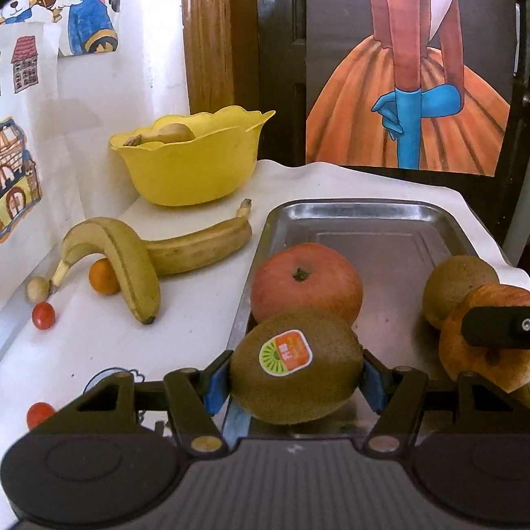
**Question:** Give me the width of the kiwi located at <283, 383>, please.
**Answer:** Approximately 56mm.

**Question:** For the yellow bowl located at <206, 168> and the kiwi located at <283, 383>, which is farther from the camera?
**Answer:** My answer is the yellow bowl.

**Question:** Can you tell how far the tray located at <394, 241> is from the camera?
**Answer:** The depth is 293mm.

